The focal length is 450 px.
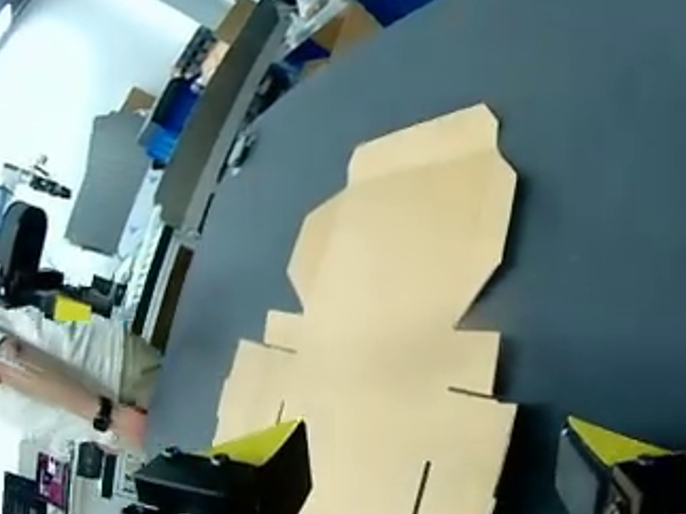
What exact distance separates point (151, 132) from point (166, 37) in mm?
1594

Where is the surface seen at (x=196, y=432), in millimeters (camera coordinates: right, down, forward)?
(-212, 235, 565)

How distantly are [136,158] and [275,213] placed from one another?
108.47 inches

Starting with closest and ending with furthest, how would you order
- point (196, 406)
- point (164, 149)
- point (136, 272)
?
point (196, 406) < point (136, 272) < point (164, 149)

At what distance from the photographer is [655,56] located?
0.219m

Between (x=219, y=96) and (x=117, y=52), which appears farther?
(x=117, y=52)

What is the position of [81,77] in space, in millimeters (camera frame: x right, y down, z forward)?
(-2146, -1385, 2908)

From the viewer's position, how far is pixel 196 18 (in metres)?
3.153

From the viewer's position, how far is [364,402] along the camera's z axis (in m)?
0.320

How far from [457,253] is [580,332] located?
0.367 ft

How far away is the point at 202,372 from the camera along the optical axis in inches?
24.08

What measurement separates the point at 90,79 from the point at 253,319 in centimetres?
343.3

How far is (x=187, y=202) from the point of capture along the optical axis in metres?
1.963

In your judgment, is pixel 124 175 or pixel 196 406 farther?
pixel 124 175

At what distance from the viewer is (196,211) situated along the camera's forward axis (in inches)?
80.42

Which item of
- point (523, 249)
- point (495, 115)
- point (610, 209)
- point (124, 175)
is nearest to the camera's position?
point (610, 209)

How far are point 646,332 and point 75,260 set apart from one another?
3430mm

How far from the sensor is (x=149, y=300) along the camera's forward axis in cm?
143.7

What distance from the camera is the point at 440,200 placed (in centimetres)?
33.6

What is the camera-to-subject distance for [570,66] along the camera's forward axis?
27.8 centimetres

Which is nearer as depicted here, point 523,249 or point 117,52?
point 523,249

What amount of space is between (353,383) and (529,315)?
15.5 cm

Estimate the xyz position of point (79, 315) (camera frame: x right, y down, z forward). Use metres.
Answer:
(-0.288, 0.058, 0.419)
